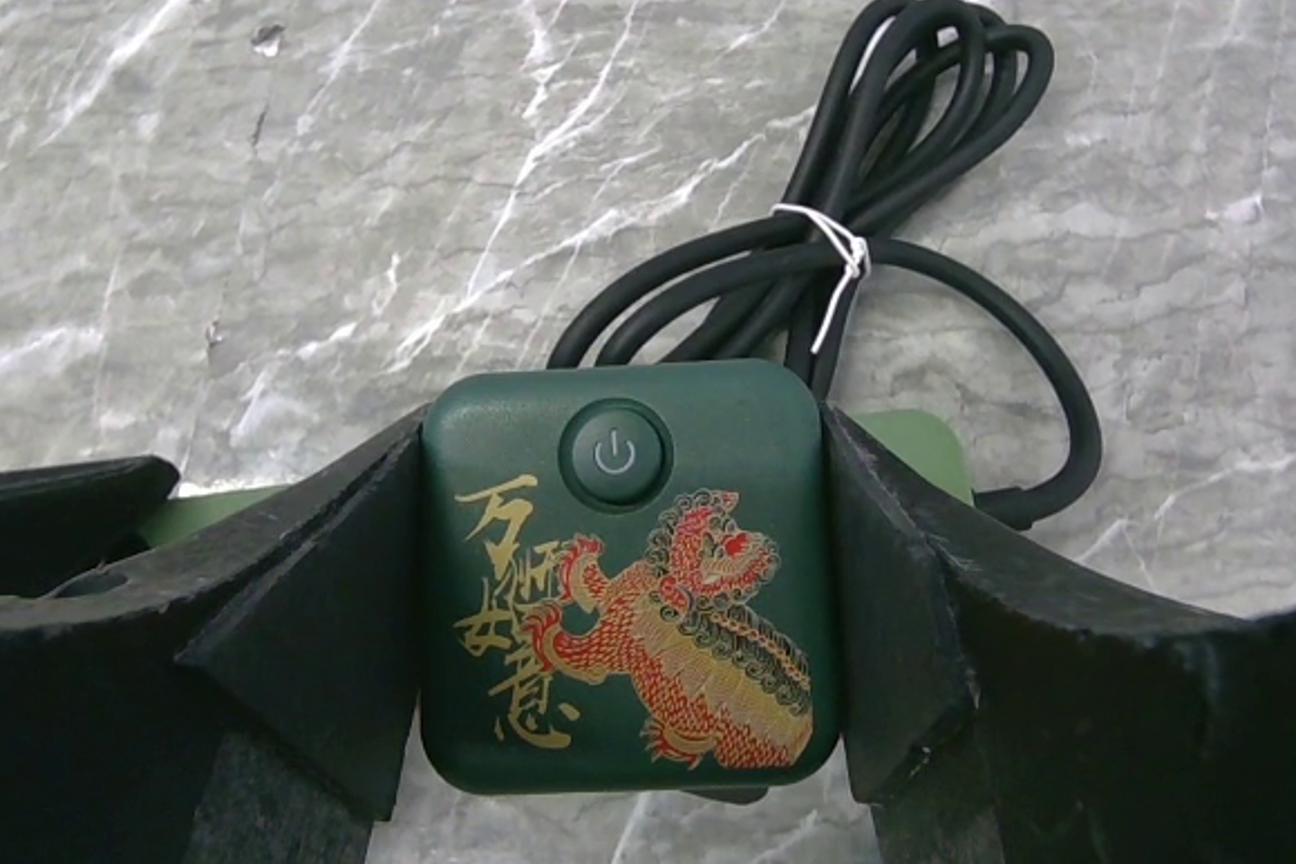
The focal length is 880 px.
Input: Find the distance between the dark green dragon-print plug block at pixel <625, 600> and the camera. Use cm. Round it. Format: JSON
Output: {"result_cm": 11}
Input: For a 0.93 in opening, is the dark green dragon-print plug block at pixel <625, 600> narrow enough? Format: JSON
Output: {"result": false}
